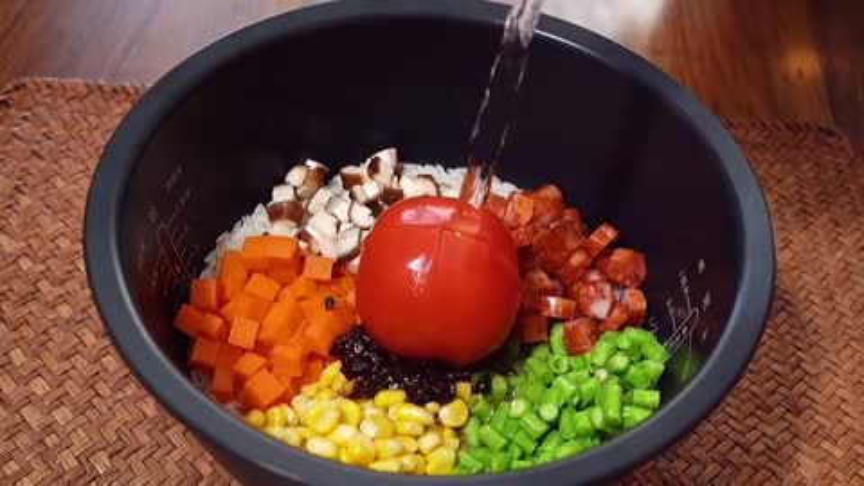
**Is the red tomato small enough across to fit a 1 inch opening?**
No.

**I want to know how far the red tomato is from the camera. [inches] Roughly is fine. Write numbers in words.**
Twenty-nine inches.

